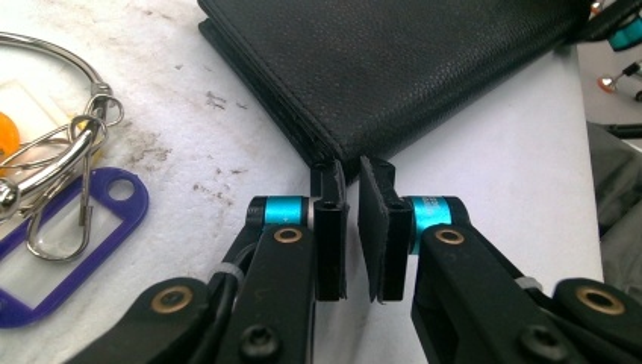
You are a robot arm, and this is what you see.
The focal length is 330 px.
How far is the purple tag at (52, 243) from where the picture was taken? Roughly is fine. around 9 cm
For this image, determine the depth of the spot at pixel (553, 152). Roughly is fine. around 15 cm
Compute the depth of the spot at pixel (120, 275) in camera coordinates. Roughly is fine. around 9 cm
Tell me the distance from the camera to the spot at pixel (427, 53). Roughly is fine. around 12 cm
